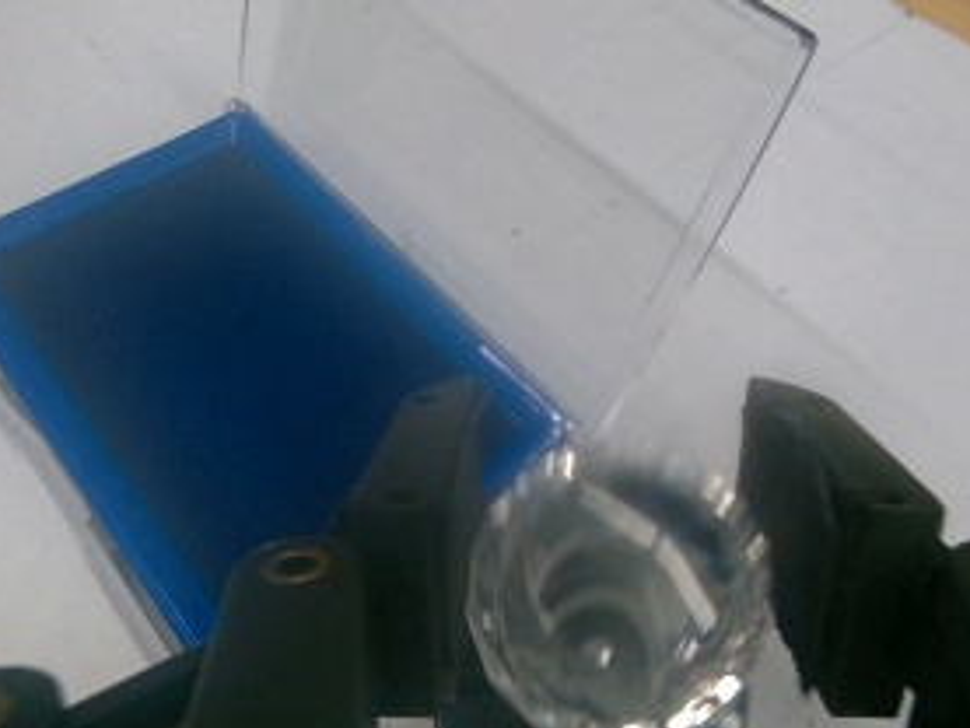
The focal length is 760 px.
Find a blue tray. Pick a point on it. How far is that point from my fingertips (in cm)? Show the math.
Where the fingertips would meet: pixel (611, 464), depth ≈ 11.2 cm
Blue tray: pixel (204, 323), depth ≈ 17.0 cm
Forward = object depth - fingertip depth = 17.0 - 11.2 = 5.8 cm
Right of the fingertips ≈ -8.7 cm
Down from the fingertips ≈ -2.8 cm
Distance = √(forward² + right² + down²) = √(5.8² + (-8.7)² + (-2.8)²) = 10.8 cm
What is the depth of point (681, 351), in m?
0.191
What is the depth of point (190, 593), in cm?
13.8
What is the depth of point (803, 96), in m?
0.247
